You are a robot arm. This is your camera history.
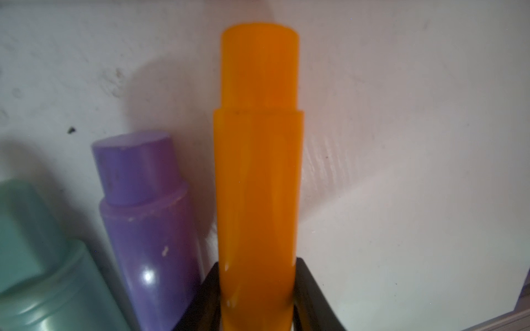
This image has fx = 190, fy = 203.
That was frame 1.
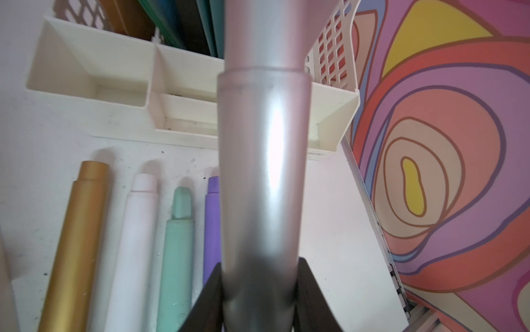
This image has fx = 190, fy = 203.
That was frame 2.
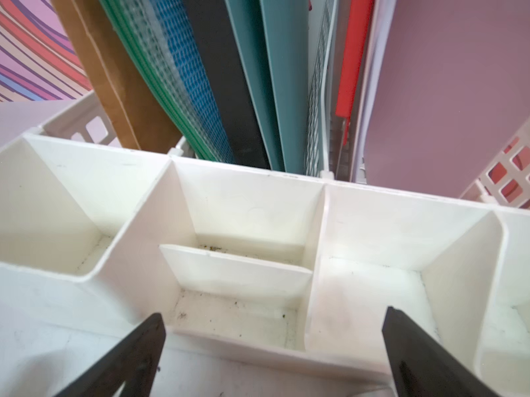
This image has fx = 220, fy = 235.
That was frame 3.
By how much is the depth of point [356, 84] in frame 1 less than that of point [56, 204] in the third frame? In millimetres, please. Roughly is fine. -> 64 millimeters.
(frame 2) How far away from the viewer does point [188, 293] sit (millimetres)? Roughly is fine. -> 194 millimeters.
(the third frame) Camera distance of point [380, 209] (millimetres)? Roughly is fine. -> 119 millimeters.
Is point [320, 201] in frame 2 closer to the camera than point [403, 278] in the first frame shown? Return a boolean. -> False
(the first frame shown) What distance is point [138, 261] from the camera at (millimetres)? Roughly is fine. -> 66 millimeters.
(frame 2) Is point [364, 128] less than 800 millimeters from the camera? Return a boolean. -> True
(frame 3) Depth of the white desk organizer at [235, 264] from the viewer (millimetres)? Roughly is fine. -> 120 millimeters.
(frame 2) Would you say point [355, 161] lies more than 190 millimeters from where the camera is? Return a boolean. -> True
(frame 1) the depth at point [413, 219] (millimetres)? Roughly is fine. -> 118 millimeters.
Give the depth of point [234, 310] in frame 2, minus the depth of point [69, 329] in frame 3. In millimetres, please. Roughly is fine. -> -79 millimeters.
